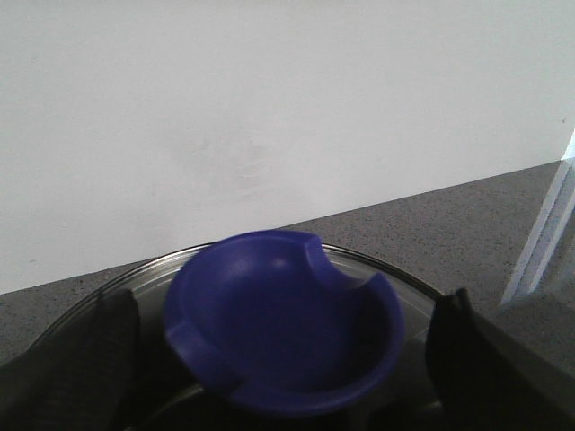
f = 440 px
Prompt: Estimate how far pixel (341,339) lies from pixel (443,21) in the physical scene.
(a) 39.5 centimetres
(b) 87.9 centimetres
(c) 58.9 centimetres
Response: (a) 39.5 centimetres

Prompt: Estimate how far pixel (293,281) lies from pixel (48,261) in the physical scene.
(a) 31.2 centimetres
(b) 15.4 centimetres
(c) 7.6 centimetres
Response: (a) 31.2 centimetres

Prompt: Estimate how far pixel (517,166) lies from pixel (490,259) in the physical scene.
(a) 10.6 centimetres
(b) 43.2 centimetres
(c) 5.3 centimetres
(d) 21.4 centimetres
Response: (d) 21.4 centimetres

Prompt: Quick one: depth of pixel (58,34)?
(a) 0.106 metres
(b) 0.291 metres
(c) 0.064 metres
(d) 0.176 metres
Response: (b) 0.291 metres

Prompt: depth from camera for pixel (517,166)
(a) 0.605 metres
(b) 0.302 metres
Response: (a) 0.605 metres

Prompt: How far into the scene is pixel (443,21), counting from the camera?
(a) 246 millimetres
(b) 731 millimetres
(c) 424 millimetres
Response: (c) 424 millimetres

